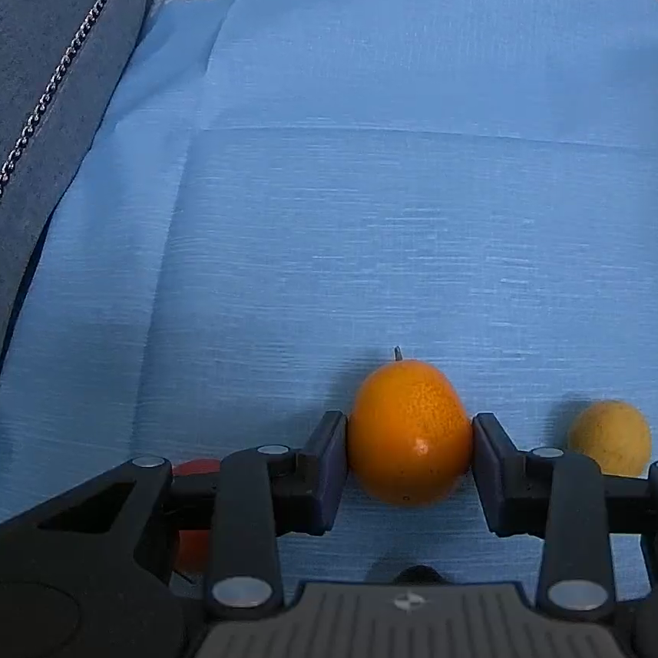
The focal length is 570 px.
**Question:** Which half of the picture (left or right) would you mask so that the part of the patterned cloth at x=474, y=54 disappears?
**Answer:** right

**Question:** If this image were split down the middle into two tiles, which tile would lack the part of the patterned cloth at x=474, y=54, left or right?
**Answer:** left

